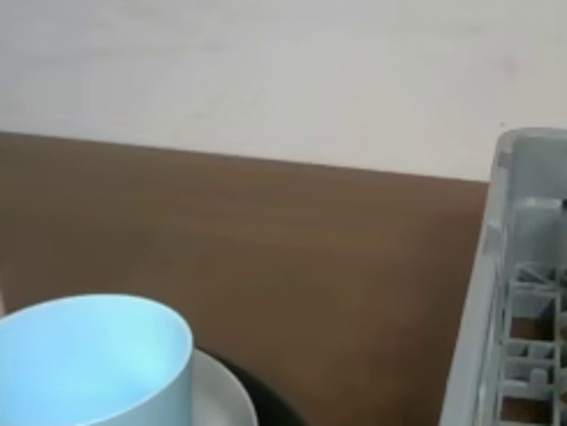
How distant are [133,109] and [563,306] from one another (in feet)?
1.45

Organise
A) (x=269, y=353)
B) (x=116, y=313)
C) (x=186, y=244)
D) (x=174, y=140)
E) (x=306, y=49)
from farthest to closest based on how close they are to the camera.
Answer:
(x=174, y=140)
(x=306, y=49)
(x=186, y=244)
(x=269, y=353)
(x=116, y=313)

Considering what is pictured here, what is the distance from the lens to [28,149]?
2.410 ft

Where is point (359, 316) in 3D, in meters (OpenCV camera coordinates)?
(0.046, 0.062, 0.449)

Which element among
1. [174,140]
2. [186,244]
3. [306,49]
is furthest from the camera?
[174,140]

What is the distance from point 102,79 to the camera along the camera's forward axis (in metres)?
0.72

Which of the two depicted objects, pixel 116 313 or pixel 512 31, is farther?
pixel 512 31

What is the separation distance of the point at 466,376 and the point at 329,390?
0.17 metres

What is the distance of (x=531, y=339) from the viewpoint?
39.2cm

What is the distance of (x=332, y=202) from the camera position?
598mm

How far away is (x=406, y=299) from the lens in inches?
18.17

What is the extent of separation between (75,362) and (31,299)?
20.3 cm

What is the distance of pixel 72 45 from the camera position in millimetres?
712

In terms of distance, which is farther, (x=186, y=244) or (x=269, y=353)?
(x=186, y=244)

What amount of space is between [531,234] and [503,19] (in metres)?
0.20

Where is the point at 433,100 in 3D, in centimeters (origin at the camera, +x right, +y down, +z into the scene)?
(12.2, -9.1, 60.6)

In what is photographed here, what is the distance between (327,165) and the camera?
66.7 cm

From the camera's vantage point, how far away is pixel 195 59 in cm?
67.2

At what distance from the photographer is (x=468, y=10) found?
0.57m

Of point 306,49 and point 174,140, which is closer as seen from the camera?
point 306,49

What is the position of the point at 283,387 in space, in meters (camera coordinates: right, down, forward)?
(0.001, 0.090, 0.393)

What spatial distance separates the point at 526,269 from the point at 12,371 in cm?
28.1

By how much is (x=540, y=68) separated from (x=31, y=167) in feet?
1.41
